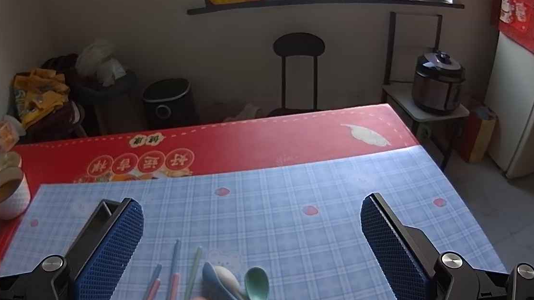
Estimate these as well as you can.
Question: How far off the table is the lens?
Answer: 43.0 cm

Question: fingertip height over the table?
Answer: 33.0 cm

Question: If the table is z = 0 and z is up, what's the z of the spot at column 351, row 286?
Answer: 0.0 cm

